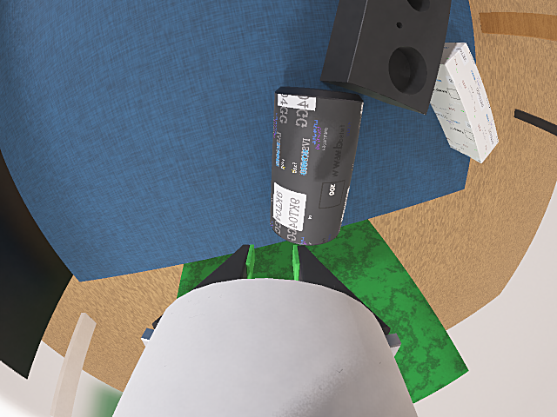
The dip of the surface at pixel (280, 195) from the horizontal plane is 59°.
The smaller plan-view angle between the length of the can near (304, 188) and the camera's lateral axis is 87°.
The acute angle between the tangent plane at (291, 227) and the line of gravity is 54°.
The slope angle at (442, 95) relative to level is 90°.
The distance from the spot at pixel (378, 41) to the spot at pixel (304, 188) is 12 cm.
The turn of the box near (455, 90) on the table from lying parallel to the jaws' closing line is 43°.
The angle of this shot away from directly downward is 33°.
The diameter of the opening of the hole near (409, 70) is 4 cm.
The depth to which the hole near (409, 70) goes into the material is 2 cm.
